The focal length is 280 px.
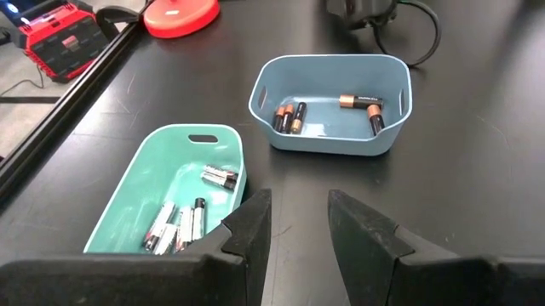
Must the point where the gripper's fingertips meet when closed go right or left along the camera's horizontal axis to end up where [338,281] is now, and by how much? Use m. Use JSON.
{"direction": "right", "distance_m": 0.043}

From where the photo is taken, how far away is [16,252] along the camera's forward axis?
0.297m

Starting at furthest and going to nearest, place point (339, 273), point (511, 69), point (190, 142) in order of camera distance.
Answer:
point (511, 69) > point (190, 142) > point (339, 273)

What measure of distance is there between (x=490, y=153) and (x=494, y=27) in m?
0.241

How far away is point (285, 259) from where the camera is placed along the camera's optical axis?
0.246 metres

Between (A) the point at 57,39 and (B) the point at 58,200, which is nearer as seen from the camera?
(B) the point at 58,200

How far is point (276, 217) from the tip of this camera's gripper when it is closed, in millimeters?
168

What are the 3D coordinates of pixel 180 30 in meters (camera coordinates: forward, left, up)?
(0.515, 0.176, 0.236)

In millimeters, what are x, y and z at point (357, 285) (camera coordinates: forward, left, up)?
(77, -23, -37)

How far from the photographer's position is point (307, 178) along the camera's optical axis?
0.293 metres

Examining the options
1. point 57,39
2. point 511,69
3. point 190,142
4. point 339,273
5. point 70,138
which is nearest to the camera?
point 339,273

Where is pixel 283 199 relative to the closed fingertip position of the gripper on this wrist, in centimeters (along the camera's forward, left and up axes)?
(17.3, 0.1, -2.5)

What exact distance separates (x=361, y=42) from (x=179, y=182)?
0.335m

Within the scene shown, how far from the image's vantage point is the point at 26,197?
0.342 meters

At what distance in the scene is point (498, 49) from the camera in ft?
1.203

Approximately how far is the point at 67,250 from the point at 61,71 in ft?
9.835

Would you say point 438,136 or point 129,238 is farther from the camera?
point 438,136

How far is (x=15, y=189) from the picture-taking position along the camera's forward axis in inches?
13.91

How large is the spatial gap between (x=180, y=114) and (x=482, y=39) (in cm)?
43.9

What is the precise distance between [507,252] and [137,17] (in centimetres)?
67.9

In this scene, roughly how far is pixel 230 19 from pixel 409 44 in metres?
0.331

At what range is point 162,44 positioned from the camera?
519 millimetres

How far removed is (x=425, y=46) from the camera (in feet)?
1.294

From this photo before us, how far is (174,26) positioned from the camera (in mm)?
509

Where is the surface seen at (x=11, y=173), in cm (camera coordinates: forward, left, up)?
(36.0, 34.7, -2.4)

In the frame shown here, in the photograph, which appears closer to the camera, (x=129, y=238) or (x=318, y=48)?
(x=129, y=238)

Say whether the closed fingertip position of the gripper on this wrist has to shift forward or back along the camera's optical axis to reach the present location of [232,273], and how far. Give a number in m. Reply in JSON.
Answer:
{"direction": "back", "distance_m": 0.060}
